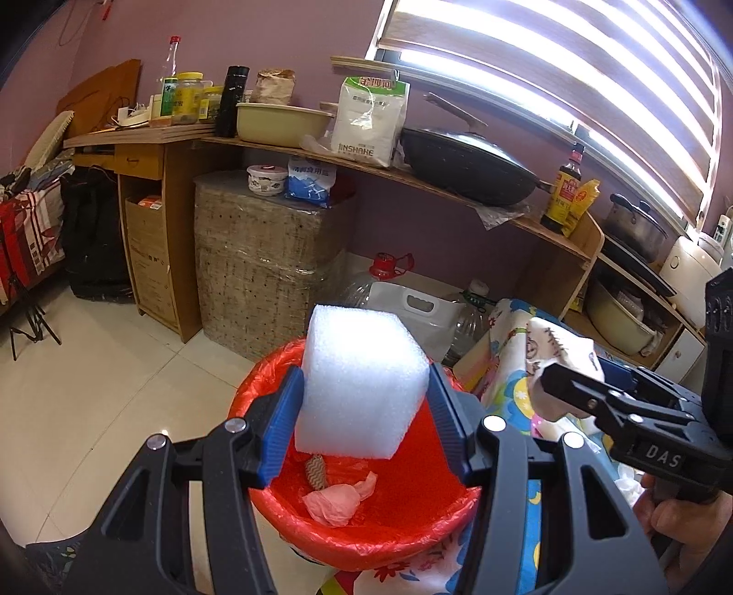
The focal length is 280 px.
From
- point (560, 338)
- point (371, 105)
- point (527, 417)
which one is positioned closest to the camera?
point (560, 338)

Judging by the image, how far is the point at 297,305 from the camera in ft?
2.334

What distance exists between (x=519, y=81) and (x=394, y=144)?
1.756ft

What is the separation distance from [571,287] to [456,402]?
0.639 metres

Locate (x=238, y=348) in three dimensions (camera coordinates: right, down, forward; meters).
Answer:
(-0.421, 0.160, 0.871)

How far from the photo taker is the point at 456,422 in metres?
0.078

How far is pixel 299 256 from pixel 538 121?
76.8 centimetres

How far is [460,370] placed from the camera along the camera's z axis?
71.9cm

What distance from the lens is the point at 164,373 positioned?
73.8cm

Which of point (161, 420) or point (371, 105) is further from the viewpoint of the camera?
point (161, 420)

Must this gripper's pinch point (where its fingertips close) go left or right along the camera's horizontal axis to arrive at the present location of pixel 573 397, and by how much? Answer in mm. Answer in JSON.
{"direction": "right", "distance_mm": 114}

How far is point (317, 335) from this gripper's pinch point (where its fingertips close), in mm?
32

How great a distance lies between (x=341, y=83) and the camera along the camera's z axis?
66.6cm

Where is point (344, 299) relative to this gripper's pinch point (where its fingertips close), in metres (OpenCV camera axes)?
(-0.062, -0.039, 0.718)

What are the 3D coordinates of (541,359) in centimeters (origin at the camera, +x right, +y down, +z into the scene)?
(11.5, 3.8, 15.5)

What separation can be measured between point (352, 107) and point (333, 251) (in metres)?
0.362

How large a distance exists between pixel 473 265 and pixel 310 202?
1.798 ft

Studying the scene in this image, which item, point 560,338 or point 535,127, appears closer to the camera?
point 560,338

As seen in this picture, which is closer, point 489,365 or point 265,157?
point 489,365

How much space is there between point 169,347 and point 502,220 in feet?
3.490

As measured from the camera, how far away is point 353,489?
37.9 centimetres

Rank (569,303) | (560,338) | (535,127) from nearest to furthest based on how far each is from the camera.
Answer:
1. (560,338)
2. (569,303)
3. (535,127)

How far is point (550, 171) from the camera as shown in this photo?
64.8cm

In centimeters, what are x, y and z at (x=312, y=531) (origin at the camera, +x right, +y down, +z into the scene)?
(-4.0, 17.6, 16.0)

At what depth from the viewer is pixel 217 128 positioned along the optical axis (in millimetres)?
556

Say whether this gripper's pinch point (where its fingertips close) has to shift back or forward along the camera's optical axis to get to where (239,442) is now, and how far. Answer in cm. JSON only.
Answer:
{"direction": "back", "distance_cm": 6.3}

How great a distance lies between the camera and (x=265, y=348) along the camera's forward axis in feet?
2.707
